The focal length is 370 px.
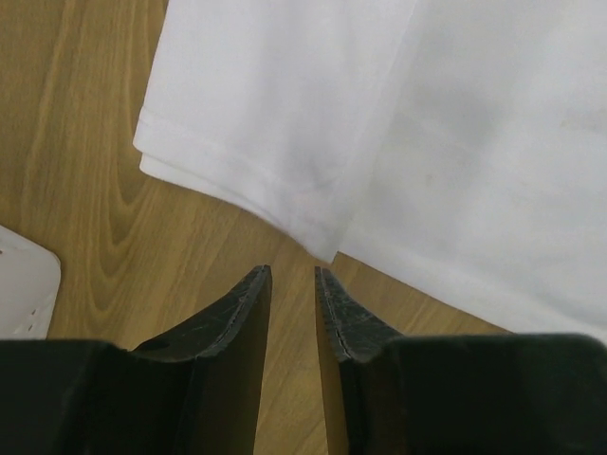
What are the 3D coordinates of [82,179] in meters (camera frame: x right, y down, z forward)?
(-0.124, -0.029, 0.204)

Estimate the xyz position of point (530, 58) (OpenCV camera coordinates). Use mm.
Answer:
(93, -73, 153)

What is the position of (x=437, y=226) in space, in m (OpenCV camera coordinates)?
(0.065, -0.003, 0.182)

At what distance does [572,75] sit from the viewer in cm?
15.2

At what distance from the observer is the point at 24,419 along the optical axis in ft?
0.10

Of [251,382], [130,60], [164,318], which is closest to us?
[251,382]

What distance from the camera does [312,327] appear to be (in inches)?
8.34

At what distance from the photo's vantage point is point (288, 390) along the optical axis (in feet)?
0.75

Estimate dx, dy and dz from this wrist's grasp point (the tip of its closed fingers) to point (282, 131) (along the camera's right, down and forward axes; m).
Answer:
(-0.006, -0.065, 0.029)

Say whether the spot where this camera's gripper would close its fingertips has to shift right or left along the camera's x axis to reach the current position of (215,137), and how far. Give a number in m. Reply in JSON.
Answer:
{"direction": "left", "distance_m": 0.039}

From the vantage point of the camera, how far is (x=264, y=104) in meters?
0.18

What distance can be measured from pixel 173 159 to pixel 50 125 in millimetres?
70

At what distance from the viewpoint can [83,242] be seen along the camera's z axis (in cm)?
21.7

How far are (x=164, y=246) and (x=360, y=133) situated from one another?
124 millimetres

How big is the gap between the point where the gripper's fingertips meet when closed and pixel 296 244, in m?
0.05

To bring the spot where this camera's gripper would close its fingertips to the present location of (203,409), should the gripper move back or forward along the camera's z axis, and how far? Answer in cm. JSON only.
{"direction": "back", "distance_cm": 9.1}

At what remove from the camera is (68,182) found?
205mm

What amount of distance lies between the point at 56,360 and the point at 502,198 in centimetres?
18.3

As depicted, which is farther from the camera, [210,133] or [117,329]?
[117,329]

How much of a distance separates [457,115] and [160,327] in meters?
0.20

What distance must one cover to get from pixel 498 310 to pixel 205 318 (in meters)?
0.16

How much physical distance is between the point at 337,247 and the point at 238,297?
0.09m

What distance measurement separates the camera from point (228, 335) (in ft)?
0.27

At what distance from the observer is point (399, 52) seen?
0.524ft

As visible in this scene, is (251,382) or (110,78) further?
(110,78)

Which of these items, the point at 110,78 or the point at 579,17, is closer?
the point at 579,17

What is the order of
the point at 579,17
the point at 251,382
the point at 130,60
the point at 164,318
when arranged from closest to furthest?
1. the point at 251,382
2. the point at 579,17
3. the point at 130,60
4. the point at 164,318
